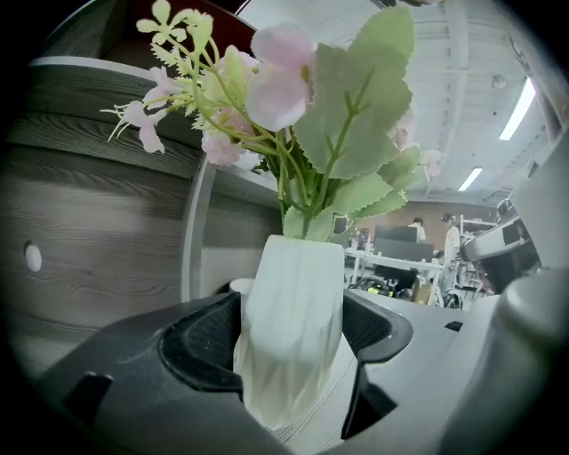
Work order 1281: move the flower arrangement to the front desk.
Input: What depth would a depth sensor at the camera report for pixel [396, 265] in inches? Number only.
Output: 59.6
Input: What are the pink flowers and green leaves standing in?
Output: A white vase
Input: What is the true 3D distance from pixel [256, 240] to pixel [212, 284] in inches? Number only.
Output: 5.6
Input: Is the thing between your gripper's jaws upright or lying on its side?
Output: Upright
Input: Can you estimate how far pixel [396, 265] is from the white vase at [291, 311] in inches? Number only.
Output: 84.5
Input: What distance separates the white vase at [291, 311] from the camera in inches? Number only.
Output: 2.4
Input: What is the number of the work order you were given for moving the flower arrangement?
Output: The work order number is 1281.
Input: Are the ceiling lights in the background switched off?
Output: No, the ceiling lights are on.
